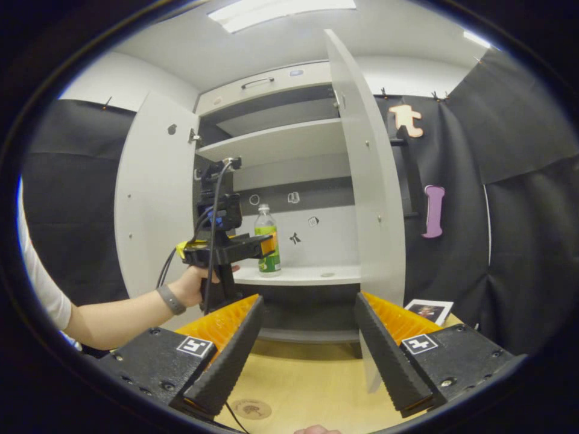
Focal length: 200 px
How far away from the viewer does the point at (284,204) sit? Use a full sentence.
The range from the camera to the point at (284,204) is 740 millimeters.
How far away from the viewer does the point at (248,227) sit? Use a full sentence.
The range from the camera to the point at (248,227) is 784 millimeters.
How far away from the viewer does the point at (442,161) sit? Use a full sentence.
The range from the camera to the point at (442,161) is 709 millimeters.
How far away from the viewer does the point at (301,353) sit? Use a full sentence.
The range from the camera to the point at (301,353) is 482 millimeters.
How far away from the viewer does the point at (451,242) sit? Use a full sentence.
The range from the camera to the point at (451,242) is 697 millimeters.
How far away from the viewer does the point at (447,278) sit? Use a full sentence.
The range from the camera to the point at (447,278) is 695 millimeters.
